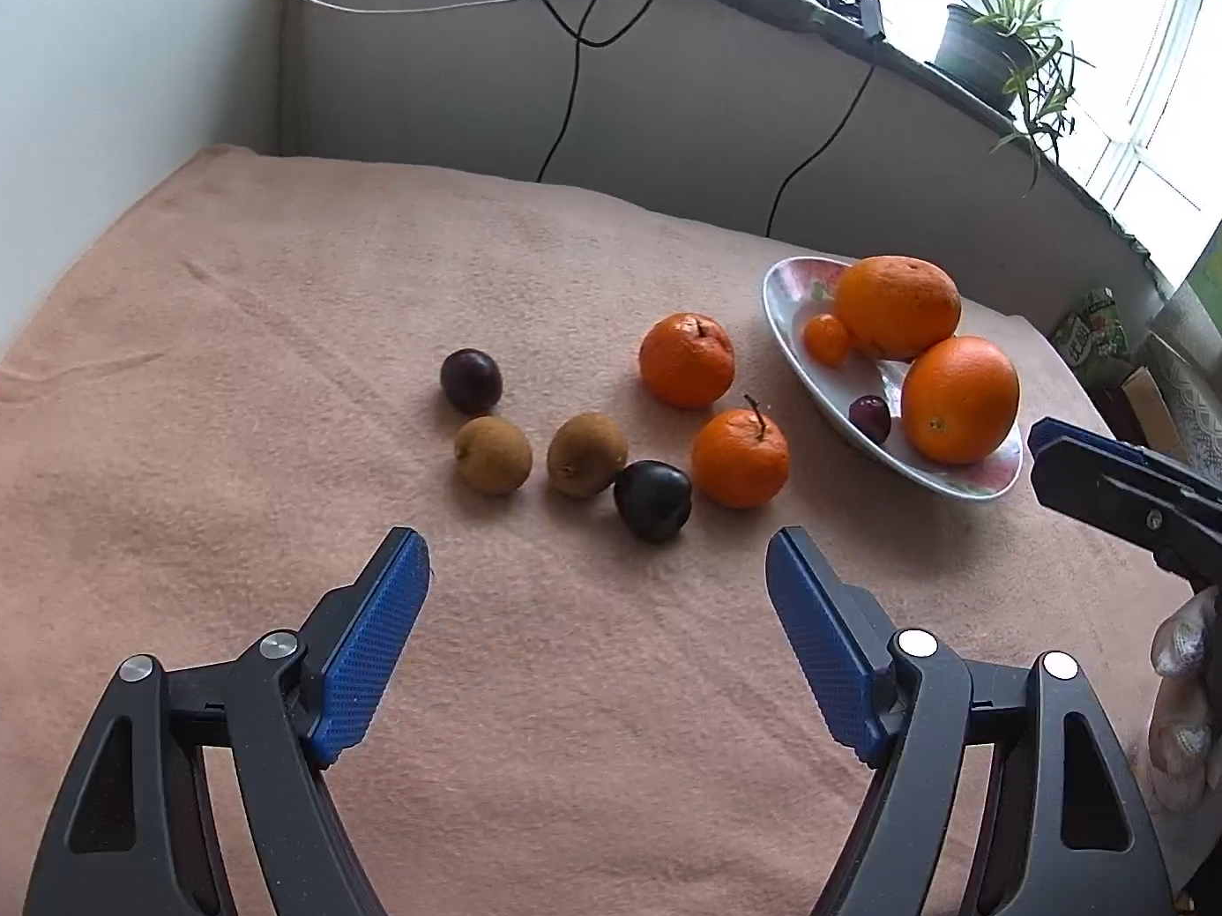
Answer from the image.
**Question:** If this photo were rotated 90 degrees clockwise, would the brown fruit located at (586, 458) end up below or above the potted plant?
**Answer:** above

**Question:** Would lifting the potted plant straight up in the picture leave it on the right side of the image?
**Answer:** yes

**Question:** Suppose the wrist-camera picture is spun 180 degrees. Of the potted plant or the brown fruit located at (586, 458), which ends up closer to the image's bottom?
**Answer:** the potted plant

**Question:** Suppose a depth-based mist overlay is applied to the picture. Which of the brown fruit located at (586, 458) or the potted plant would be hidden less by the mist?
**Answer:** the brown fruit

